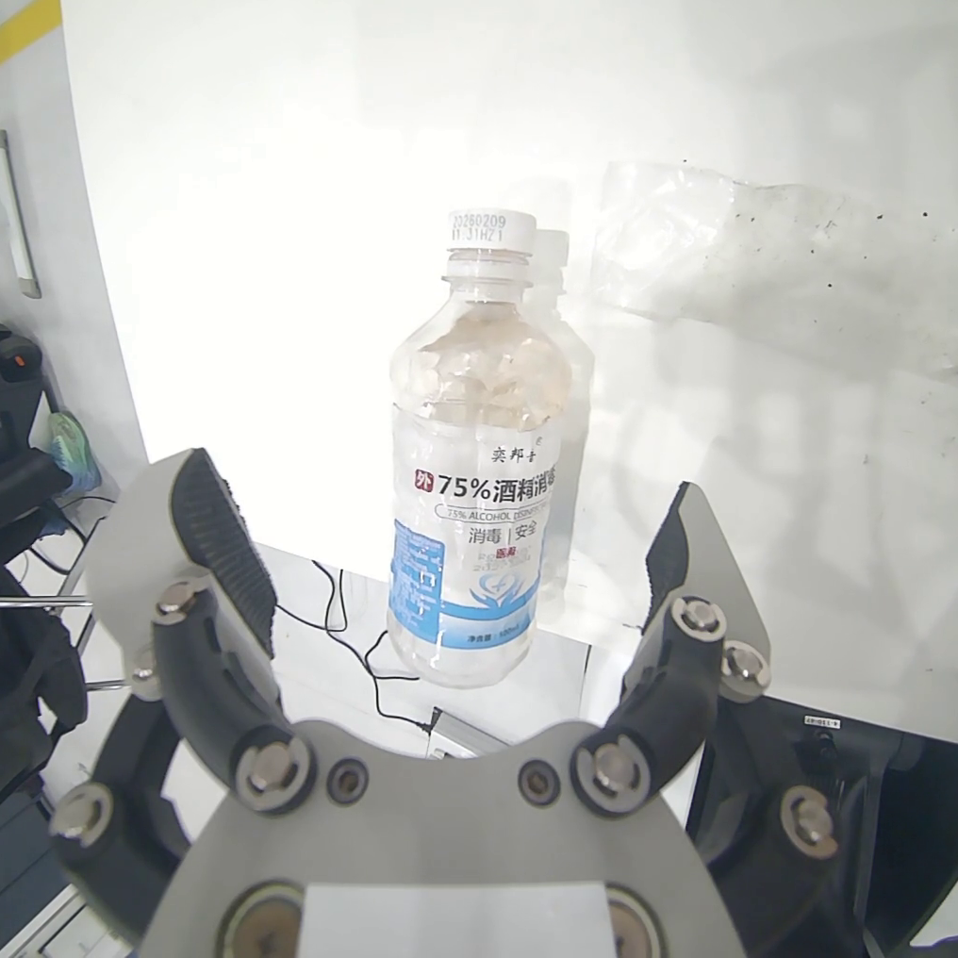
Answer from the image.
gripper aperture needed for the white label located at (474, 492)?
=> The real width of the white label located at (474, 492) is roughly 55mm.
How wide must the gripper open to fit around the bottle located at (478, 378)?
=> From the image, the width of the bottle located at (478, 378) is estimated at 58mm.
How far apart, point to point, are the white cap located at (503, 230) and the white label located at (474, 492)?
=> The direct distance between the white cap located at (503, 230) and the white label located at (474, 492) works out to 84mm.
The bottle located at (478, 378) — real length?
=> Judging from the image, the bottle located at (478, 378) is about 175mm long.
